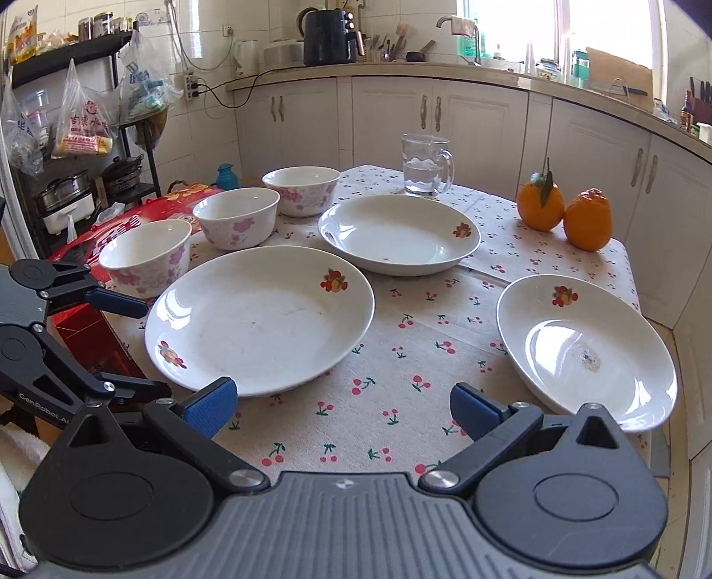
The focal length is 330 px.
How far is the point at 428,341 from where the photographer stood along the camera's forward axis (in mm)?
258

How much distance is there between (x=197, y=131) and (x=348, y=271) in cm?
178.6

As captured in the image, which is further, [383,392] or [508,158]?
[508,158]

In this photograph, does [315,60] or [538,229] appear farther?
[315,60]

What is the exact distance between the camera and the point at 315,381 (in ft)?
0.741

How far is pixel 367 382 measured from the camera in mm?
228

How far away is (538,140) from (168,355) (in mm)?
1226

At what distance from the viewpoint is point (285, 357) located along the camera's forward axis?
24.3 centimetres

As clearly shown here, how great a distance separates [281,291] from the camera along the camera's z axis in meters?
0.304

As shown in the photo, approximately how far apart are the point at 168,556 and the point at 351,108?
1.545 m

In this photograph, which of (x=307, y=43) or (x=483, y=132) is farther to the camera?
(x=307, y=43)

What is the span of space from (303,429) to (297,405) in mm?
19

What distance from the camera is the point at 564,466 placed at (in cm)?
5.3

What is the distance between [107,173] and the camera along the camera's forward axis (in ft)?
3.666

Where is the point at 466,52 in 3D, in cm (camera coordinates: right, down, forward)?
(59.7, -124.8, 119.4)

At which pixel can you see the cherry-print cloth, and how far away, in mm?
[378,401], 215 mm

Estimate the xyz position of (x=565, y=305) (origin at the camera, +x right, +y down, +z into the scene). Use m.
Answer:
(0.214, -0.001, 0.272)

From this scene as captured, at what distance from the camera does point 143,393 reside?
0.583 feet
